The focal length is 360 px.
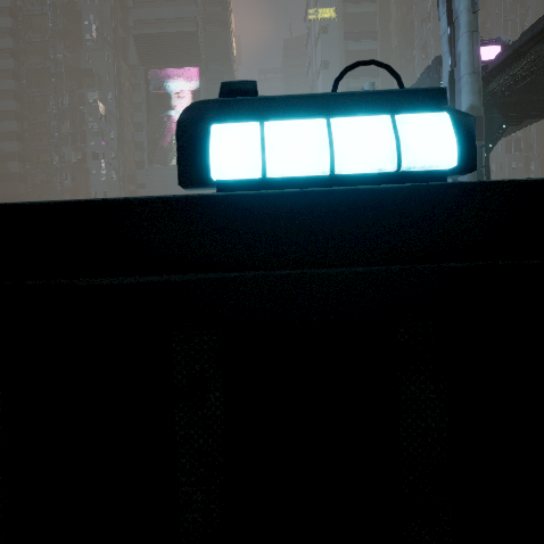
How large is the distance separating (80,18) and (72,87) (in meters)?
10.7

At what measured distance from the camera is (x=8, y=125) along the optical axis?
50674mm

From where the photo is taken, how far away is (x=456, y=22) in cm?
1594

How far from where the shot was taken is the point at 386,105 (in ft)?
5.28

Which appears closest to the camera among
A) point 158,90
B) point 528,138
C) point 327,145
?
point 327,145

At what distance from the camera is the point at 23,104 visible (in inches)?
2087

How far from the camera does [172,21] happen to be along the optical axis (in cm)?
4911

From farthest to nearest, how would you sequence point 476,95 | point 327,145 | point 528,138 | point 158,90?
point 158,90, point 528,138, point 476,95, point 327,145

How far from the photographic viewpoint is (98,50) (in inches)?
2095

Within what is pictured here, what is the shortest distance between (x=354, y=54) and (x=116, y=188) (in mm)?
43776

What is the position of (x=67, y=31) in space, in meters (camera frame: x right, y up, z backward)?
(-32.17, 38.22, -54.28)

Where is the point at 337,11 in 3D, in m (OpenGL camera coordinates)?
(10.96, 44.28, -60.26)

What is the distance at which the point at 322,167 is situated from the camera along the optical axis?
5.11ft

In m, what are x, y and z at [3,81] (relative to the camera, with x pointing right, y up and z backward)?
(-39.21, 28.18, -50.28)

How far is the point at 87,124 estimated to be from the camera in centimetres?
5354

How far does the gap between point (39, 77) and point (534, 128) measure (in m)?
77.8

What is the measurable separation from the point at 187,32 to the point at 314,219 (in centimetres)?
5936

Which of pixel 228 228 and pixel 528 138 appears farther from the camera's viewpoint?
pixel 528 138

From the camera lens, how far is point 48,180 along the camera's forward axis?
54.4 meters

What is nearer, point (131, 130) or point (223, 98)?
point (223, 98)

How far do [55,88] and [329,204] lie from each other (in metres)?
66.1

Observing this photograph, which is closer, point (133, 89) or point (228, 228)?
point (228, 228)

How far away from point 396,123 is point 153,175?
56439mm
